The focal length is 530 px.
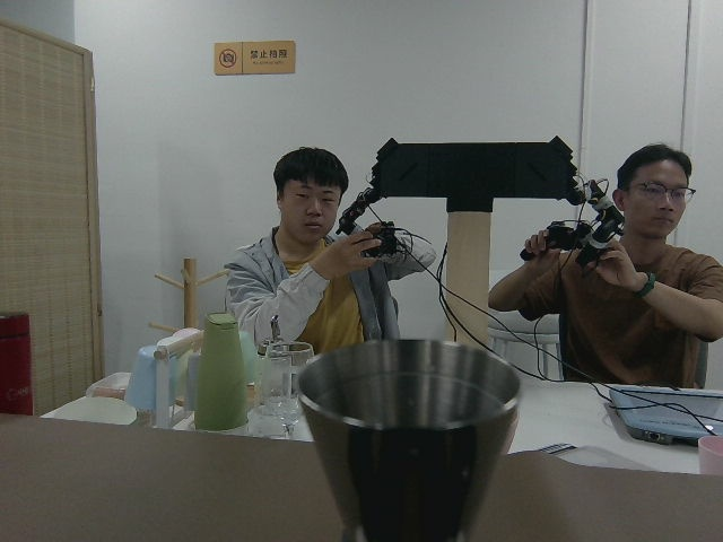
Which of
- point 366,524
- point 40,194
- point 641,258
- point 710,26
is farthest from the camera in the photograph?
point 710,26

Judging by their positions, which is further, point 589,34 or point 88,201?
point 589,34

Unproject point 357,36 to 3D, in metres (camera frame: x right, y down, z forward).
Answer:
(-0.021, -1.105, 2.443)

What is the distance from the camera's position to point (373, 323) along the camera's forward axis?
152.2 cm

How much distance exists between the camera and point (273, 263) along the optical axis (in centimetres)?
136.3

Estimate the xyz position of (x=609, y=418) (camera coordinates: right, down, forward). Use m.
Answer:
(0.472, 0.276, 1.002)

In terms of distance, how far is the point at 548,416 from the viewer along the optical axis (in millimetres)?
1012

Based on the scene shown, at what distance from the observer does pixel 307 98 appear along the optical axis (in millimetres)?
2500

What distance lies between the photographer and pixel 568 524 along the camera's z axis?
1.489ft

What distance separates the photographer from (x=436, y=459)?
223 mm

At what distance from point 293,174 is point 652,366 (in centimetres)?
113.0

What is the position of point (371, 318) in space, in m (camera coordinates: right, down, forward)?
(0.026, 0.130, 1.515)

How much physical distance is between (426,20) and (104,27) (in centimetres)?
159.2

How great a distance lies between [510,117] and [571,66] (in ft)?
1.102

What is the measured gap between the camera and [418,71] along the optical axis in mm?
2420

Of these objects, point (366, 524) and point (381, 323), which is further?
point (381, 323)

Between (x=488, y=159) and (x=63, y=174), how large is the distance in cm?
137.7

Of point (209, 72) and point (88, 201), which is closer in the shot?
point (88, 201)

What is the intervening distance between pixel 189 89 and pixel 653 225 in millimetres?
2146

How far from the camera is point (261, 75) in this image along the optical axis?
252.1 centimetres

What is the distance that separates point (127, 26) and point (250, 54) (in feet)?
2.140

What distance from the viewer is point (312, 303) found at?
3.984ft

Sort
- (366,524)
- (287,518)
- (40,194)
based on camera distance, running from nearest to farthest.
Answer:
(366,524) < (287,518) < (40,194)
